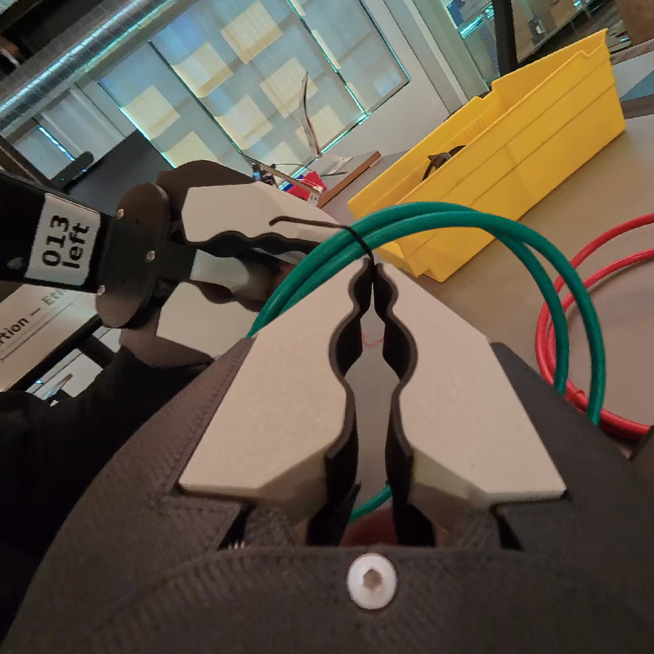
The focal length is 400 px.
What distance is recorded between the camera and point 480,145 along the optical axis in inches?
14.49

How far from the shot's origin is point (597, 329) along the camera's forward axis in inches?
6.00

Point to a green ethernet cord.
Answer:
(583, 307)

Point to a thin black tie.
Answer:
(311, 222)

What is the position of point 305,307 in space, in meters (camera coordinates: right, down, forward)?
(-0.005, -0.006, 0.108)

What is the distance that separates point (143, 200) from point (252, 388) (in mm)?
163

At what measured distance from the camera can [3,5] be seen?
2.741 metres

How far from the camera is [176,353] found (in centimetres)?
18.3

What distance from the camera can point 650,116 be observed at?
1.243 ft

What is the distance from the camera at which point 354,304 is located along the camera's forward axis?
0.107 metres

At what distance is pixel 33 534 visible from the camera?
34.1cm

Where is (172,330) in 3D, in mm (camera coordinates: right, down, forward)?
(-66, 0, 186)

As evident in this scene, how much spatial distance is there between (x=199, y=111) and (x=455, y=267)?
505.8cm

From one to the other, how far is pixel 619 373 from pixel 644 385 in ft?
0.049

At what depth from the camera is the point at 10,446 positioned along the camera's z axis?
1.143ft

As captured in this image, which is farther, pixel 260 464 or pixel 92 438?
pixel 92 438

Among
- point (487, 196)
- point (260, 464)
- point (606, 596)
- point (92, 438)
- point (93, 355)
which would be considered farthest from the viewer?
point (93, 355)

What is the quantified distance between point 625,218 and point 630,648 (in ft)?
1.132
